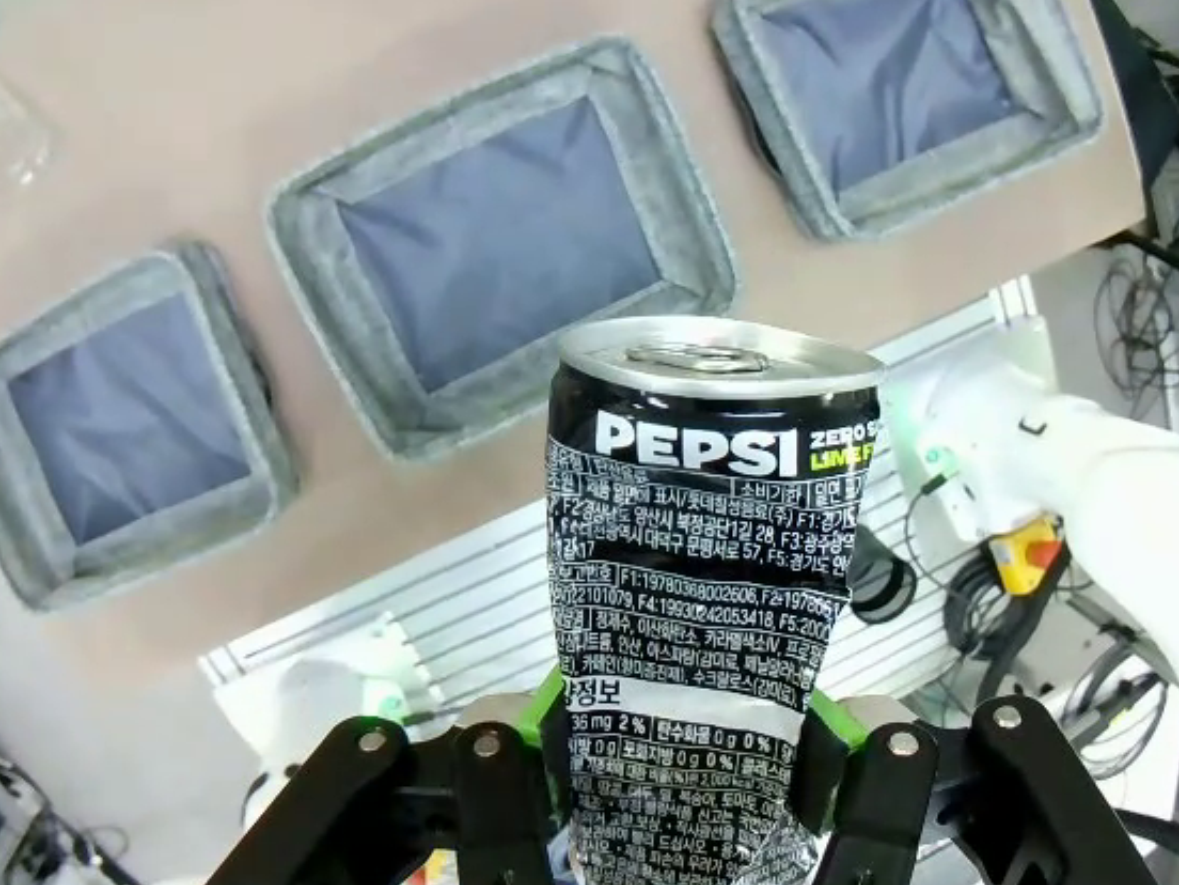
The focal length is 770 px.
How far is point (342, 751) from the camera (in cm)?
9.9
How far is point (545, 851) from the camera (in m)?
0.084
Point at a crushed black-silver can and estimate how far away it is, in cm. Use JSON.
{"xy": [710, 563], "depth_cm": 10.3}
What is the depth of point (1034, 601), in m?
0.666
